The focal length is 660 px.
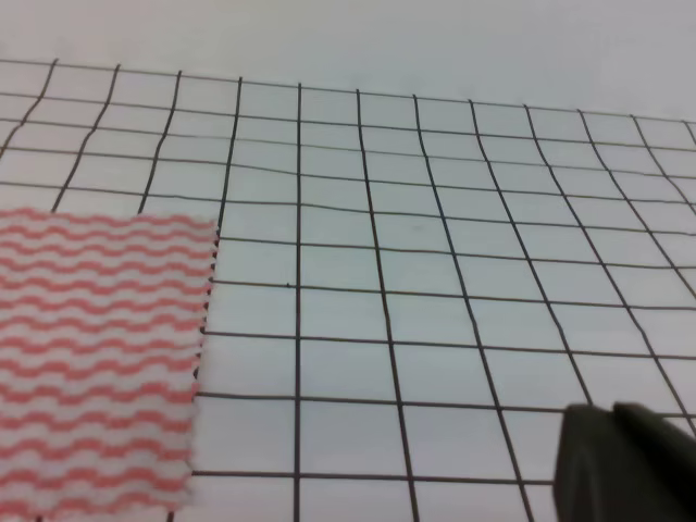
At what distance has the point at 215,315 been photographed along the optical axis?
34.2cm

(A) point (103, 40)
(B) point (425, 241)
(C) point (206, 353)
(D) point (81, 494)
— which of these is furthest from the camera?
(A) point (103, 40)

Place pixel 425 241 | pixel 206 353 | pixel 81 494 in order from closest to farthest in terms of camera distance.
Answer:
pixel 81 494, pixel 206 353, pixel 425 241

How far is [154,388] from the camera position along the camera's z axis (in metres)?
0.30

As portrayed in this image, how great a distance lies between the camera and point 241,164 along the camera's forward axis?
0.46 meters

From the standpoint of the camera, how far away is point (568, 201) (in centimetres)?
49.0

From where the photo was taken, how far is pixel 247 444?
0.29m

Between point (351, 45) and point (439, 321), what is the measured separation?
0.943ft

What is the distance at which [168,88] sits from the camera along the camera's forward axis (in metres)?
0.53

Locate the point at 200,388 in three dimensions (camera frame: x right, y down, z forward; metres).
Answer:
(-0.062, 0.050, 0.304)

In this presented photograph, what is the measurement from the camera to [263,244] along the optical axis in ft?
1.30

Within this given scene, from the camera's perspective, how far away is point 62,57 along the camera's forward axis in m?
0.53

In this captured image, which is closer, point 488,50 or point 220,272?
point 220,272

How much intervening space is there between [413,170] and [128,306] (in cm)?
24.2

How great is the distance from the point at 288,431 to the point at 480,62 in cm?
40.0

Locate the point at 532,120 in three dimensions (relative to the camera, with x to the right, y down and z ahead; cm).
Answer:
(17.1, -14.0, 58.1)

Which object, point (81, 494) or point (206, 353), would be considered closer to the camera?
point (81, 494)

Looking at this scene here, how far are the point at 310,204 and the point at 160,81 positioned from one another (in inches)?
7.65

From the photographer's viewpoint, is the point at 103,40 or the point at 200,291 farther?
the point at 103,40

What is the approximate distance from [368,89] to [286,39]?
0.08 m

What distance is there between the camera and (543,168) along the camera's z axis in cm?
52.2

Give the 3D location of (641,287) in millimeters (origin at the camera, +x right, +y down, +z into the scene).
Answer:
(192, 5, 421)

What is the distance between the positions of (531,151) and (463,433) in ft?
1.01
